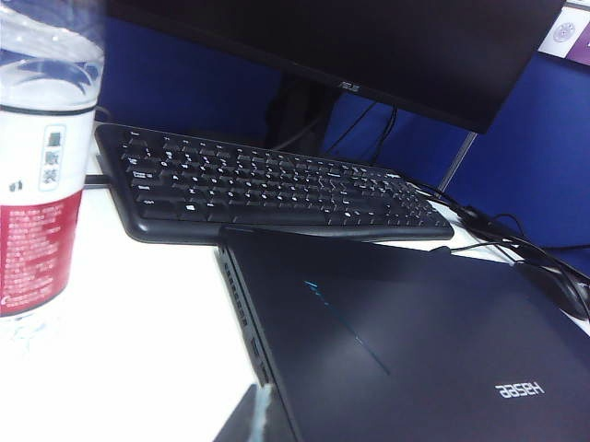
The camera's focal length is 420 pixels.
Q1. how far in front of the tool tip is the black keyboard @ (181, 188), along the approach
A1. 0.268 meters

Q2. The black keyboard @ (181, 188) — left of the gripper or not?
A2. yep

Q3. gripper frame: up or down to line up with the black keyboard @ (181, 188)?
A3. down

